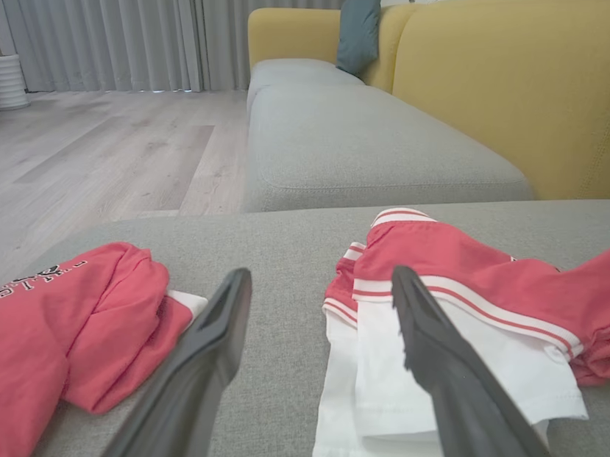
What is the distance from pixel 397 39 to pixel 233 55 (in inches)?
93.23

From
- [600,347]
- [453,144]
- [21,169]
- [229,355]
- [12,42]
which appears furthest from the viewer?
[12,42]

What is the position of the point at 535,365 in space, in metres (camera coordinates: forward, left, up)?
(0.201, -0.136, -0.081)

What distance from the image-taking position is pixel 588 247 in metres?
0.36

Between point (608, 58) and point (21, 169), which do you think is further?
point (21, 169)

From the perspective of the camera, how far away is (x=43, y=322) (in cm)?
21.5

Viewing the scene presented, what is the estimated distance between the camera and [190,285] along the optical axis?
32.1cm

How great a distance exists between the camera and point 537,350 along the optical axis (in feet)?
0.68

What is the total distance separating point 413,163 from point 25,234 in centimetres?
119.5

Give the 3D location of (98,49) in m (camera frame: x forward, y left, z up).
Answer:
(3.350, 1.862, 1.623)

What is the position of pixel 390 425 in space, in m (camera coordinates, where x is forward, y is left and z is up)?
(0.190, -0.047, -0.109)

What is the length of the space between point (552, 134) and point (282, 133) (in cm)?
56.8

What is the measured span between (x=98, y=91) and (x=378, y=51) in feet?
9.62

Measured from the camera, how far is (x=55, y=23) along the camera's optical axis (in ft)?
10.56

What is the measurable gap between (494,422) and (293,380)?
190 millimetres

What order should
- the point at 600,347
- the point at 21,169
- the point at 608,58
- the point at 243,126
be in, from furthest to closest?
the point at 243,126, the point at 21,169, the point at 608,58, the point at 600,347

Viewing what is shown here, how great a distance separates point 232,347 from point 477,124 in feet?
3.37

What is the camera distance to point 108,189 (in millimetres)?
1456

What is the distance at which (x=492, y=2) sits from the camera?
0.95 meters

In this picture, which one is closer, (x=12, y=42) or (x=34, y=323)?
(x=34, y=323)

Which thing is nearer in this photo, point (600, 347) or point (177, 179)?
point (600, 347)

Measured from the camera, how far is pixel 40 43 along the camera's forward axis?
10.740 feet

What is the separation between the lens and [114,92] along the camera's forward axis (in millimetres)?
3438
